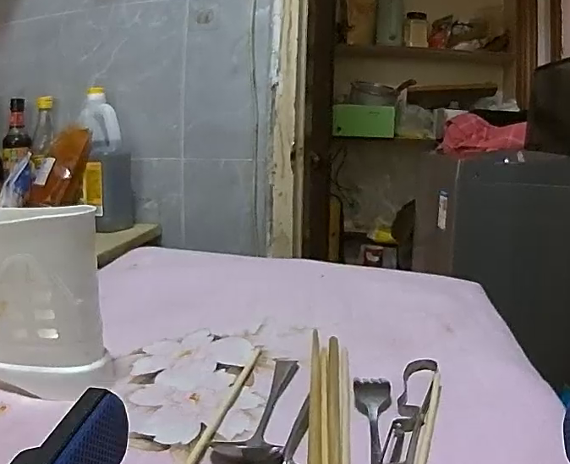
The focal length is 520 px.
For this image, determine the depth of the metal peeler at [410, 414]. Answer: 31.1 centimetres
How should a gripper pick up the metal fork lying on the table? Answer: Grip it gently by its handle
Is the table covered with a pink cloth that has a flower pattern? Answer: Yes, pink with flowers
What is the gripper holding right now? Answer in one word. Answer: Nothing
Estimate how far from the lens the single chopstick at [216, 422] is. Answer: 31.4 centimetres
